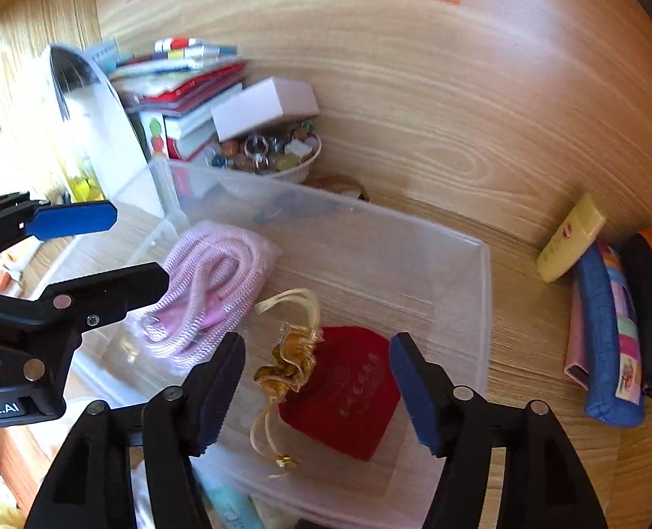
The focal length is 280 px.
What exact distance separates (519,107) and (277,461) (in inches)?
12.70

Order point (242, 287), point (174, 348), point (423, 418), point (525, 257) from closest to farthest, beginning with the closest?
point (423, 418) < point (174, 348) < point (242, 287) < point (525, 257)

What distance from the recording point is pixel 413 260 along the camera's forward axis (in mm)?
182

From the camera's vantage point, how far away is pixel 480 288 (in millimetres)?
134

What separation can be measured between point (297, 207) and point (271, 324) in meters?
0.08

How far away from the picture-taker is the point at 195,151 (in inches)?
8.96

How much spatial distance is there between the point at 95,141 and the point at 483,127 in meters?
0.39

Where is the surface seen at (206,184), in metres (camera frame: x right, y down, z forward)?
(-0.091, -0.062, 0.194)

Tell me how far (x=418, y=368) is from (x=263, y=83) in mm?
214

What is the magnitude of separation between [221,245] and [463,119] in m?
0.23

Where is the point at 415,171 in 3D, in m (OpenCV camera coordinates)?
(0.092, -0.095, 0.265)

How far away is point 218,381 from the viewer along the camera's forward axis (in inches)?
3.13

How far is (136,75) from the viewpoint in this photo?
0.563ft

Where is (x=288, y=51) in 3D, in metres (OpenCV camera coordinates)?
(-0.034, -0.204, 0.209)

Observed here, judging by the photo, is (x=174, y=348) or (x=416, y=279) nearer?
(x=174, y=348)

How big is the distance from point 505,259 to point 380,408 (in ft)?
0.65

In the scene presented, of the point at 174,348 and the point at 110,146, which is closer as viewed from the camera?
the point at 174,348

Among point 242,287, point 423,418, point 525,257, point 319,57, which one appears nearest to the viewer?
point 423,418

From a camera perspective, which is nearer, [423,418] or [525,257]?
[423,418]

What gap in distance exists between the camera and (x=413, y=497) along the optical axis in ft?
0.40

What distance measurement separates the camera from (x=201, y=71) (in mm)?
170

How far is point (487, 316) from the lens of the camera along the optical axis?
122 millimetres

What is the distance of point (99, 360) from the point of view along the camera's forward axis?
0.16 m
